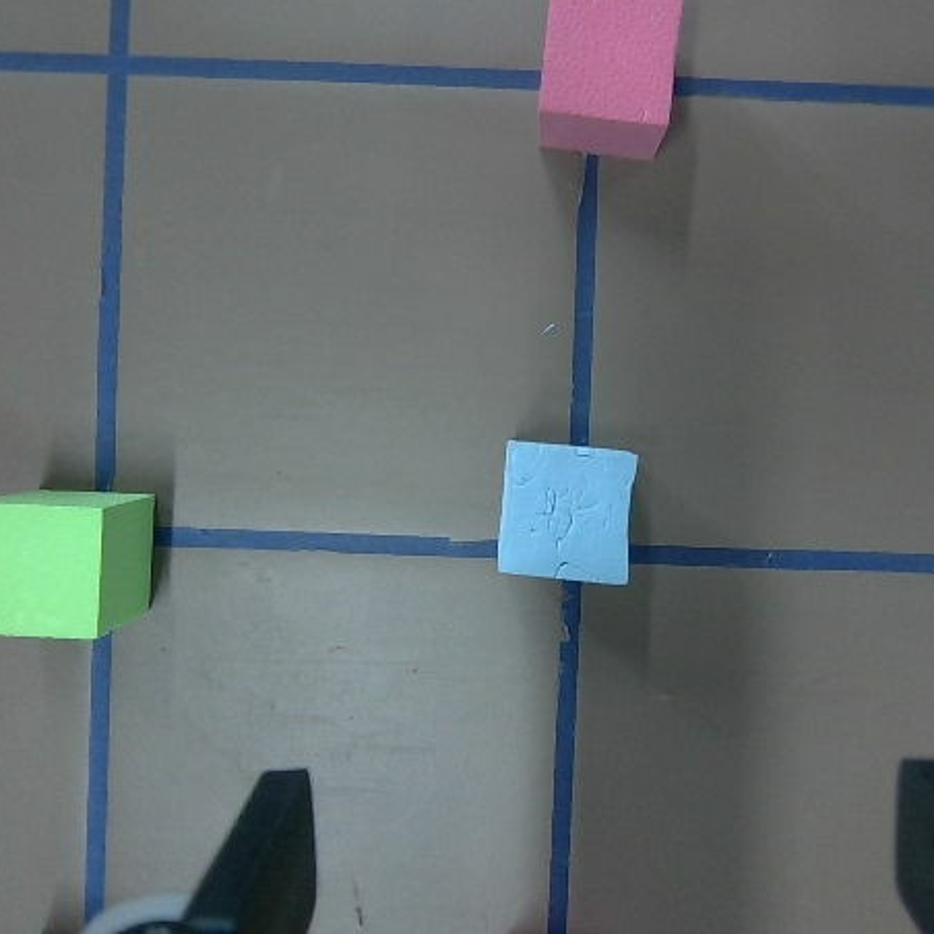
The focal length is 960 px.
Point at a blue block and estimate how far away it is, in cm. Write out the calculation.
Position in the image: (567, 494)
Edge pixels: (561, 577), (572, 447)
Size in the image = √((572 - 561)² + (577 - 447)²) = 130 px
Actual size ≈ 5.8 cm
Distance from the camera = focal length · actual size / size in the image = 960 · 5.8 / 130 = 42.8 cm
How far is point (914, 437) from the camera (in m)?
0.487
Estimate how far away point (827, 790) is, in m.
0.492
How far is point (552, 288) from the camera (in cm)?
48.5
